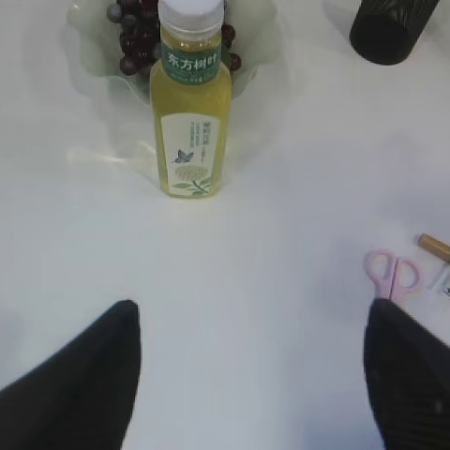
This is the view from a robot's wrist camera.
Q: How far forward is the scissors, measured from the fingertips along where the gripper points? No need to be exact. Don't use digits.
A: two hundred seventy-two millimetres
Q: The white cap, left or right of the fingertips, and how much? No need to be exact. Don't use digits.
A: left forty-one millimetres
Q: State the gripper-frame displacement from the fingertips to the bottle. No need to be exact. Don't use digits.
A: left forty-one millimetres, up forty millimetres and forward two hundred twenty-nine millimetres
Q: Should the TCP slide left or right to align with the scissors?
A: right
